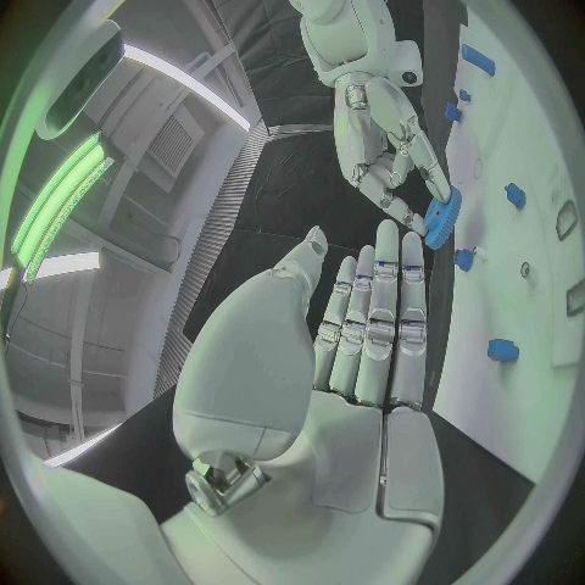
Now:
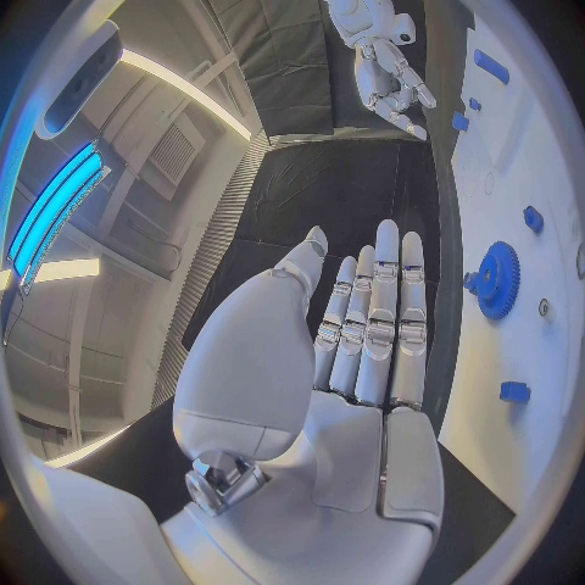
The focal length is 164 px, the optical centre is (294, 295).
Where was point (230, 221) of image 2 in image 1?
[230, 211]
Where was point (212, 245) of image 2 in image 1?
[211, 236]
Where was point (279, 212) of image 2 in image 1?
[279, 202]
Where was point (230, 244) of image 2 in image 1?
[230, 234]
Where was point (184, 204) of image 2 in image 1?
[183, 195]
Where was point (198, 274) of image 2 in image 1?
[197, 265]
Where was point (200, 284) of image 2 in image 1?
[200, 274]
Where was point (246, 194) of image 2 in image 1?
[246, 184]
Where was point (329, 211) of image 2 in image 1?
[328, 201]
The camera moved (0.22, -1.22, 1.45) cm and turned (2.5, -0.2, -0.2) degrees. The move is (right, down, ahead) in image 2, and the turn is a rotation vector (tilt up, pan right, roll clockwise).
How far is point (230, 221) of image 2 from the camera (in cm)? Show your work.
Same point in image 1: (230, 211)
Lens distortion: too large to triangulate
Estimated depth: about 120.8 cm
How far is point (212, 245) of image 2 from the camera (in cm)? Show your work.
Same point in image 1: (211, 236)
Lens distortion: too large to triangulate
Estimated depth: about 122.9 cm
